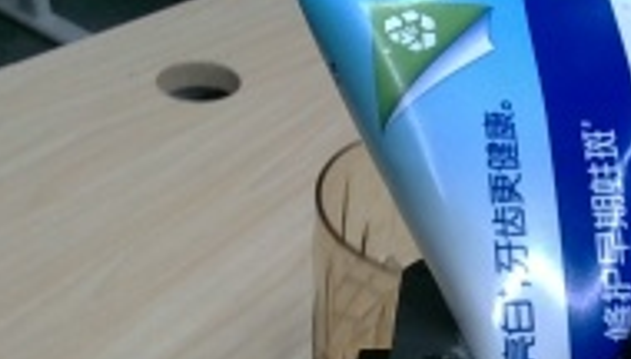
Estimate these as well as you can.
Prompt: Find the distance between the blue-and-white toothpaste tube at [533, 197] and the camera.
(1) 8cm (2) 13cm
Response: (1) 8cm

Prompt: How far do you reckon the spot at pixel [566, 34] is from the blue-and-white toothpaste tube at [533, 197]?
(1) 1cm (2) 4cm (3) 8cm (4) 2cm
Response: (4) 2cm

Prompt: Give an estimate of the distance between the spot at pixel [626, 221] and the spot at pixel [489, 18].
Response: 3cm

Prompt: Does the camera see the spot at pixel [473, 114] at a greater distance than the spot at pixel [363, 237]?
(1) No (2) Yes
Response: (1) No

Prompt: What is the distance between the spot at pixel [174, 137] and the spot at pixel [473, 114], measured point to point?
(1) 36cm (2) 78cm (3) 53cm
Response: (1) 36cm

